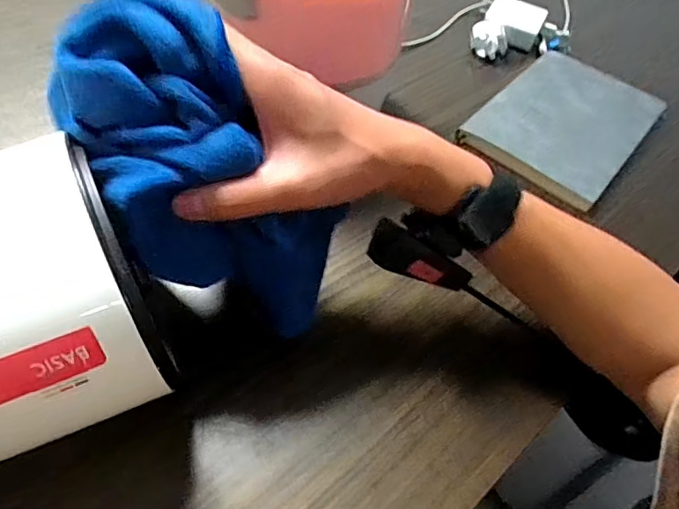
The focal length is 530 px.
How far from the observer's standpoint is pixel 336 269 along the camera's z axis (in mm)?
423

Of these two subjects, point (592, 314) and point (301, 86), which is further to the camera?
point (592, 314)

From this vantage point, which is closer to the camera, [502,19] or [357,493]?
[357,493]

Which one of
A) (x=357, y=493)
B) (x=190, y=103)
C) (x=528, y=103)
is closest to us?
(x=190, y=103)

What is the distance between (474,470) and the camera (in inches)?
13.54

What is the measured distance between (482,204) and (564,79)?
373 millimetres

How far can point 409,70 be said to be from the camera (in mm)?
619

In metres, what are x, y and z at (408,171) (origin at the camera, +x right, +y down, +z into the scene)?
(0.038, -0.047, 0.297)

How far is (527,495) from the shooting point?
1026 millimetres

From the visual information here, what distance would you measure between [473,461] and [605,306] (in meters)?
0.131

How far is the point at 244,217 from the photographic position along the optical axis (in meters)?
0.276

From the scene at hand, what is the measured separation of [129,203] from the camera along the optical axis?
0.253 metres

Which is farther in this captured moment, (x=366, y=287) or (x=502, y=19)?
(x=502, y=19)

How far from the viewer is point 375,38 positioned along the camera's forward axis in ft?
1.458

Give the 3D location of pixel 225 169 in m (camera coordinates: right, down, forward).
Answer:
(-0.056, -0.042, 0.259)

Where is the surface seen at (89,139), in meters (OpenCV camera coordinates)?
(-0.125, -0.058, 0.261)

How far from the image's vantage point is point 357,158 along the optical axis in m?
0.283

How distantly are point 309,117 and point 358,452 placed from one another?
0.210m

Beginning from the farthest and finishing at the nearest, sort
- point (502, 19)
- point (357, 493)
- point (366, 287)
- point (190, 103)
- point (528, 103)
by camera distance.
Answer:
point (502, 19), point (528, 103), point (366, 287), point (357, 493), point (190, 103)

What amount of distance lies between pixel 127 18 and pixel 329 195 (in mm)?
128

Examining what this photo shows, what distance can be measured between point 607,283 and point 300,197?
0.657 feet

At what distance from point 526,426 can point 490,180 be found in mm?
176

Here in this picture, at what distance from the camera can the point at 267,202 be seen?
271 mm
